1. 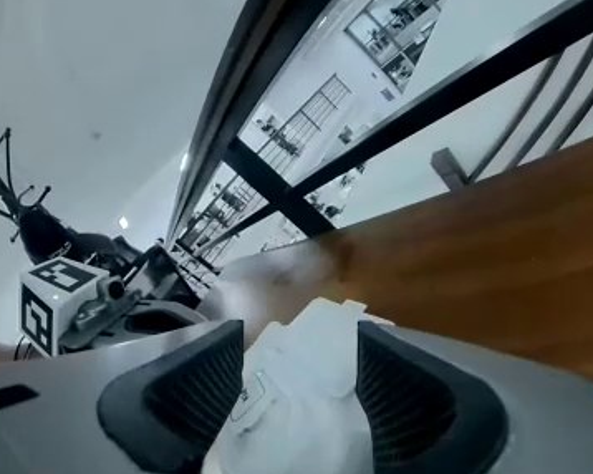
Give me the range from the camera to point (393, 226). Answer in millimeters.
249 mm.
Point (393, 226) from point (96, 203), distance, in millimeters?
5231 mm.
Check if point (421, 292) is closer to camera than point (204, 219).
Yep.
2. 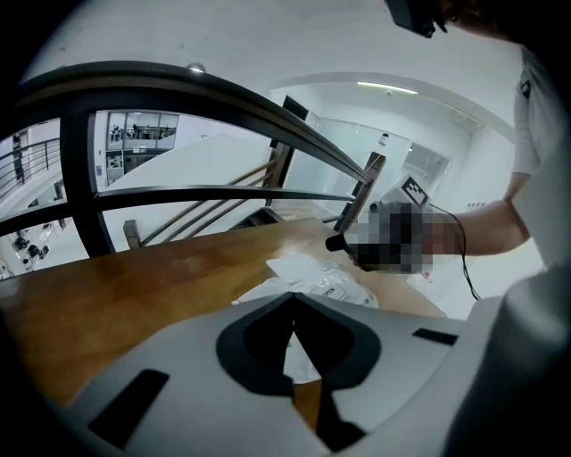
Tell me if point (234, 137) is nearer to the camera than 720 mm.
Nope.
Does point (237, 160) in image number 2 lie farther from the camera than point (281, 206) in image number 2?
Nope.
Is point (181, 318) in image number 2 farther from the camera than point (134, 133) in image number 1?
Nope.
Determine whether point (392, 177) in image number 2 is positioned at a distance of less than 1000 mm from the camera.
Nope.
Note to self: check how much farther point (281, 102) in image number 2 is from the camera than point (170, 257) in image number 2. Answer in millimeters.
2215 mm.
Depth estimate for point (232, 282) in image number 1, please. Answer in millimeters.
602 mm.
